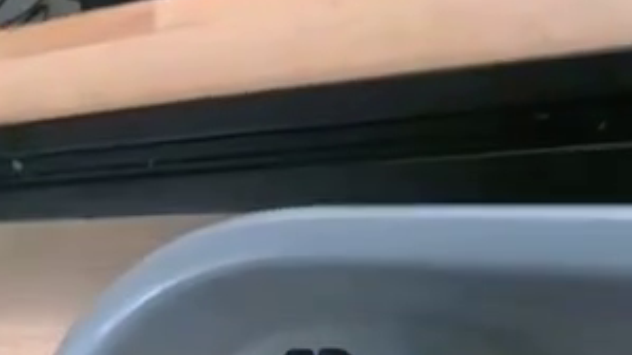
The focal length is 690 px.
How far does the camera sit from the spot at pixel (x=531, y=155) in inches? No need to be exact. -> 4
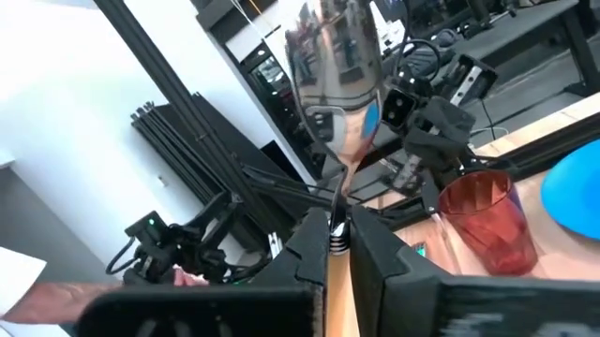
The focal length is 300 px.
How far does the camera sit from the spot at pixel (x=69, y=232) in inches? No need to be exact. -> 117
